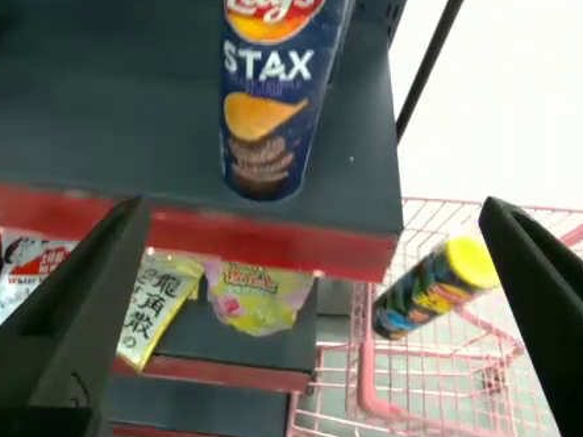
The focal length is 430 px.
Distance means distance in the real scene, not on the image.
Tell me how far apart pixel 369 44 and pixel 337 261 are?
0.250 metres

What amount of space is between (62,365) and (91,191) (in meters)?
0.269

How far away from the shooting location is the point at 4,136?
13.24 inches

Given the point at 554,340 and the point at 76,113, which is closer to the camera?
the point at 554,340

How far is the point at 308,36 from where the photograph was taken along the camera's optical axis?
0.206 metres

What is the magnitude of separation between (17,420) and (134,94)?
0.365 metres

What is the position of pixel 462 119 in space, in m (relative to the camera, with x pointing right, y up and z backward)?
(0.756, 0.440, -1.957)

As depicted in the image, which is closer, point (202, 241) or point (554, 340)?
point (554, 340)

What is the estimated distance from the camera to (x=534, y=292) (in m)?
0.100

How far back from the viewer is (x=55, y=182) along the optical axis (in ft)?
1.035

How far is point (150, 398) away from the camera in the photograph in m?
0.985

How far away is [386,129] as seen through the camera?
0.390m

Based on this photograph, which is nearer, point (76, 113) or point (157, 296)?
point (76, 113)

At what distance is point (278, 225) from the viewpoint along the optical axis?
321 millimetres

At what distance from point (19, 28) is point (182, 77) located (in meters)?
0.173

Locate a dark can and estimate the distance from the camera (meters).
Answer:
(437, 290), 0.494 meters

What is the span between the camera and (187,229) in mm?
326

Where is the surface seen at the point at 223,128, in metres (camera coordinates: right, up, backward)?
(-0.044, 0.057, -0.275)
